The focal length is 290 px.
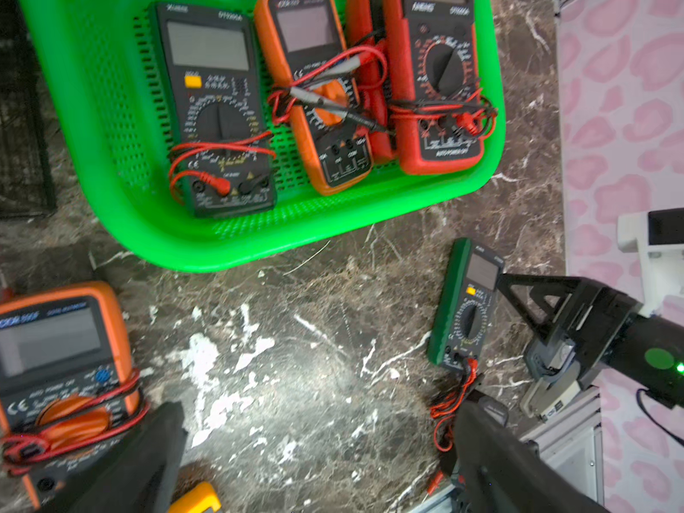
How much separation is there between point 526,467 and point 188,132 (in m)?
0.267

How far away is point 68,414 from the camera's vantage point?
0.186 metres

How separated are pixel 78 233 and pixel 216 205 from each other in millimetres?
116

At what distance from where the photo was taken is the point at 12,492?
20.6 cm

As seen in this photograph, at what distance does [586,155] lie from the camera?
0.593 meters

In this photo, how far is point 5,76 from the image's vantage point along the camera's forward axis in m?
0.196

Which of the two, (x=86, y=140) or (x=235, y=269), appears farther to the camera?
(x=235, y=269)

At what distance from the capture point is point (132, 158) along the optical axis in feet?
0.663

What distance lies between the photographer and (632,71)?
526 millimetres

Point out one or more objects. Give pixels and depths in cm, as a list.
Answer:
- basket (105, 146): 16.3 cm

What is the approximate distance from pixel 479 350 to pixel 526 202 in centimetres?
25.4

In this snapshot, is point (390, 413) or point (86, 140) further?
point (390, 413)

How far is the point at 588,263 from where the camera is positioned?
0.621 meters

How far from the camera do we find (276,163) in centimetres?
29.4

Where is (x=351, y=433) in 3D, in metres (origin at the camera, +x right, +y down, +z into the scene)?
(0.010, 0.205, 0.358)

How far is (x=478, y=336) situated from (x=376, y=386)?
0.164 m

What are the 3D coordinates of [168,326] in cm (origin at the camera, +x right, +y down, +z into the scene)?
(-16.2, 6.1, 25.6)

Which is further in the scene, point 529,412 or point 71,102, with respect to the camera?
point 529,412
